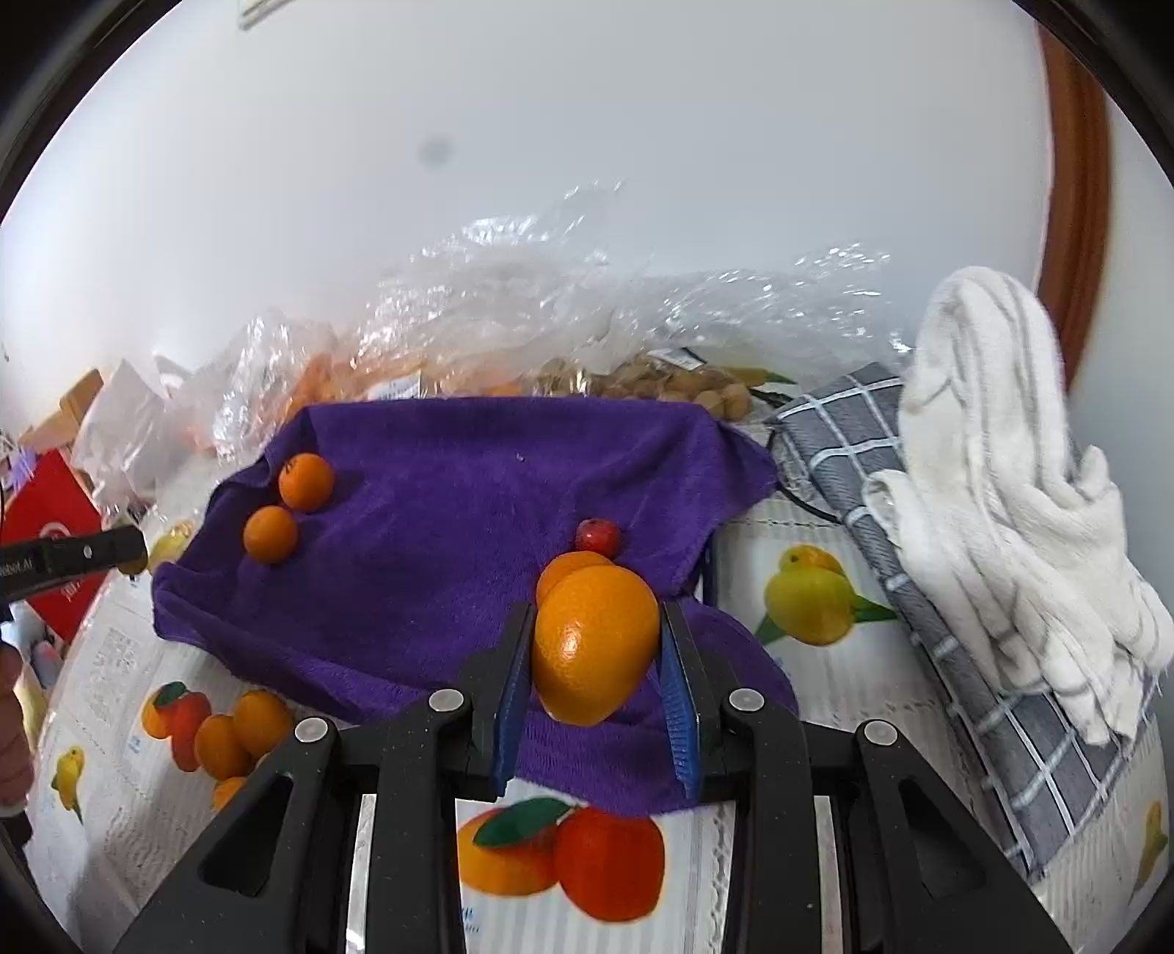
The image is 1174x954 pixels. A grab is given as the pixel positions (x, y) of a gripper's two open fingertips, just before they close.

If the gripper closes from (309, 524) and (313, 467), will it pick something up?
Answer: Yes

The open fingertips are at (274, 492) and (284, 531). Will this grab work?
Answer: No

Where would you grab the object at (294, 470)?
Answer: [[274, 509], [351, 476]]

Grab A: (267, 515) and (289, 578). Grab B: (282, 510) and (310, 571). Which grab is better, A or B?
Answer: A

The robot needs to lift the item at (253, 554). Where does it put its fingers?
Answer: [[243, 561], [310, 524]]

